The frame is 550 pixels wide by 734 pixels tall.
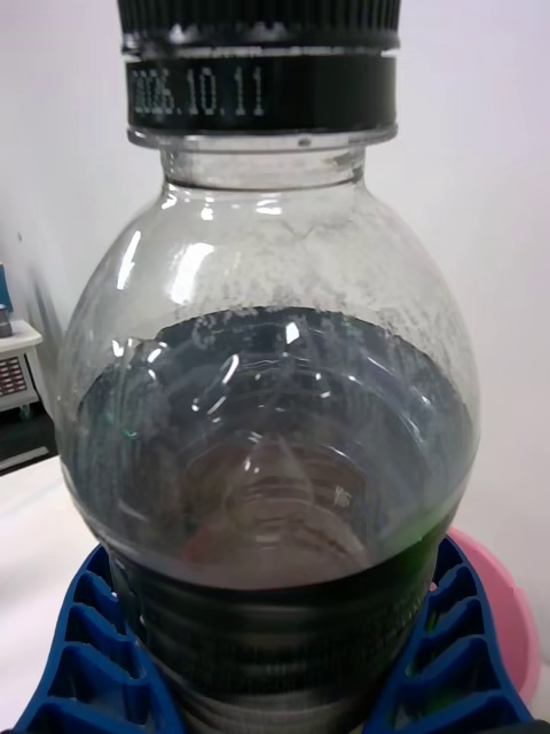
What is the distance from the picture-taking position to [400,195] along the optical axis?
40.9 cm

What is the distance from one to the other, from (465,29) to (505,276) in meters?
0.183

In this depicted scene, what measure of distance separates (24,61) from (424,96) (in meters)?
1.178

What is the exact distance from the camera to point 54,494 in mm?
782

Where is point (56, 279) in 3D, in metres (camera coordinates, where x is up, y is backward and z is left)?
(0.324, -1.590, 0.758)

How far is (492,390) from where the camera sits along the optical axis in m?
0.394

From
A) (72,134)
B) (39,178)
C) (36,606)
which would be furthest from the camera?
(39,178)

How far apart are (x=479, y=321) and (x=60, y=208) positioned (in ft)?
4.110

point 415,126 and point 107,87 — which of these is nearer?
point 415,126

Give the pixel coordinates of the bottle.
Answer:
(269,424)

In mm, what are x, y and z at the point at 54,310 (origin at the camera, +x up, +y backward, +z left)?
(243, -1810, 871)

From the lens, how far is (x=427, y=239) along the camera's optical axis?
399 millimetres

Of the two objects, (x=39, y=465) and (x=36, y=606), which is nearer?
(x=36, y=606)

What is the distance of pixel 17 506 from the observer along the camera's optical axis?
2.490 feet

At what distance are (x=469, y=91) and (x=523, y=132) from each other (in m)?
0.054

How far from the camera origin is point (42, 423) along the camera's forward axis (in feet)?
9.883

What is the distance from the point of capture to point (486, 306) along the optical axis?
1.234ft

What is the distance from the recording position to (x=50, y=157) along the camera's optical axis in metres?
1.196
